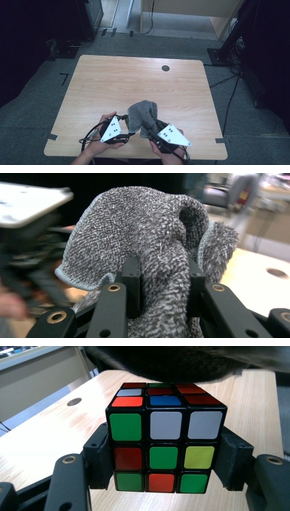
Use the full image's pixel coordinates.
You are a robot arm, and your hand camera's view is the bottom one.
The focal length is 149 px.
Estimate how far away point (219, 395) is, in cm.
34.3
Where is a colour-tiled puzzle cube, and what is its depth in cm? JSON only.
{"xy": [166, 445], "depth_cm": 8.3}
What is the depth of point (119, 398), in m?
0.088
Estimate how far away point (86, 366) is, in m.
1.693
